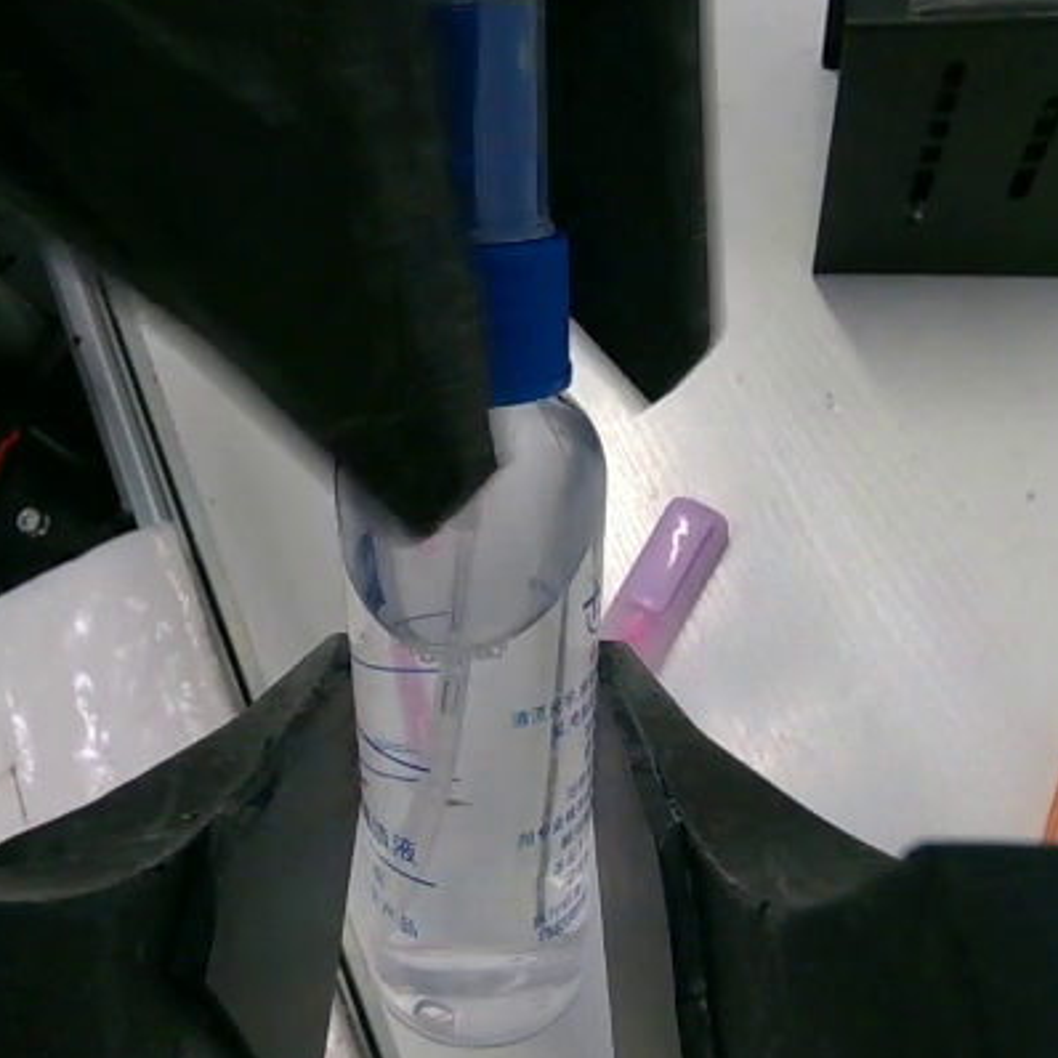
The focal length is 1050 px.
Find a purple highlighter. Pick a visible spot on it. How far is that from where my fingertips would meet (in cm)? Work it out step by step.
Where the fingertips would meet: at (476, 663), depth ≈ 14.9 cm
Purple highlighter: at (692, 535), depth ≈ 37.4 cm
Ahead = object depth - fingertip depth = 37.4 - 14.9 = 22.5 cm
Right of the fingertips ≈ 6.8 cm
Down from the fingertips ≈ -1.7 cm
Distance = √(ahead² + right² + down²) = √(22.5² + 6.8² + (-1.7)²) = 23.6 cm
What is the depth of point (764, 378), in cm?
39.7
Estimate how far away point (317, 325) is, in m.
0.092
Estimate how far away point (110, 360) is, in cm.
44.9
